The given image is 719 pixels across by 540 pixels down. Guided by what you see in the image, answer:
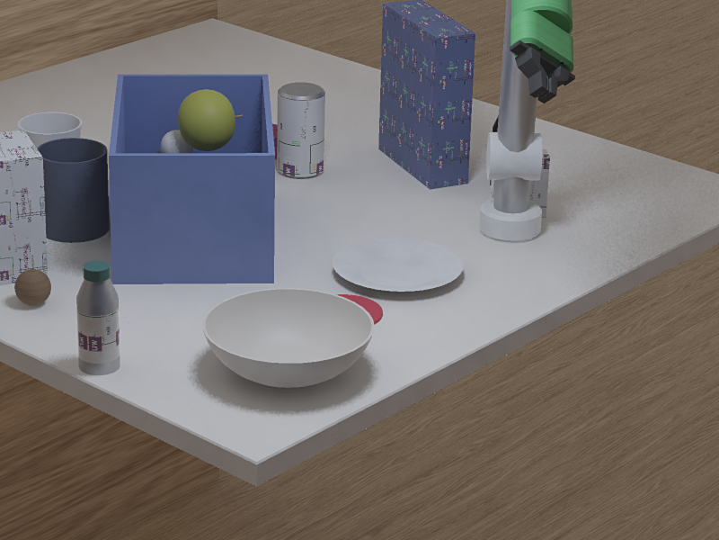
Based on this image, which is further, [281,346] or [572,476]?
[572,476]

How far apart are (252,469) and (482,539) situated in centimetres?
163.5

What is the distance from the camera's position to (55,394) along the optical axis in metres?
3.54

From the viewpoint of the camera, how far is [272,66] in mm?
3339

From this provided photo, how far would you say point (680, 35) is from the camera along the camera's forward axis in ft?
21.30

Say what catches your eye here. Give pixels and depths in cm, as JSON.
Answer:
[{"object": "bottle", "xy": [98, 320], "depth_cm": 231.7}, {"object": "bowl", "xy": [288, 335], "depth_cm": 242.2}]

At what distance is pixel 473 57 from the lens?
2821 millimetres

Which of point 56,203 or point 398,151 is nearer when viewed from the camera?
point 56,203

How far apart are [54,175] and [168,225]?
0.652 feet

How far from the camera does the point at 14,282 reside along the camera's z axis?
2563mm

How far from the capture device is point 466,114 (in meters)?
2.85

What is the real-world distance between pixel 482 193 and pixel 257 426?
2.405 ft

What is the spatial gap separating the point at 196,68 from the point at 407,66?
1.802 ft

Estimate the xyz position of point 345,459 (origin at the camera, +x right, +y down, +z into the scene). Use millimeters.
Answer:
(-27, 365, 4011)

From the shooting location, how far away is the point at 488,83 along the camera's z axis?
603.8cm

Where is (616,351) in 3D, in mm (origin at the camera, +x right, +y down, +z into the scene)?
(551, 175, 4465)

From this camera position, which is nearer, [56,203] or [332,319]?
[332,319]

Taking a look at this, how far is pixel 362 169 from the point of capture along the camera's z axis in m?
2.94
